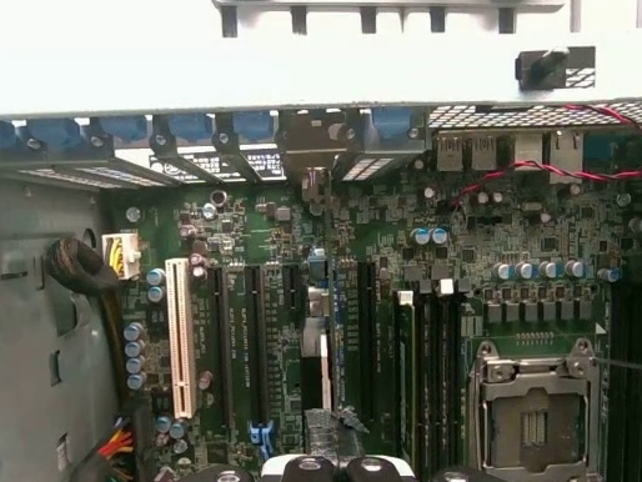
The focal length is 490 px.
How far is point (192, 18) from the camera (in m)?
0.276
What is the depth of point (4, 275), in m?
0.180
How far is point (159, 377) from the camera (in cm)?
27.5
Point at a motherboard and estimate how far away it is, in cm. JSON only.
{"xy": [411, 309], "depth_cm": 24.8}
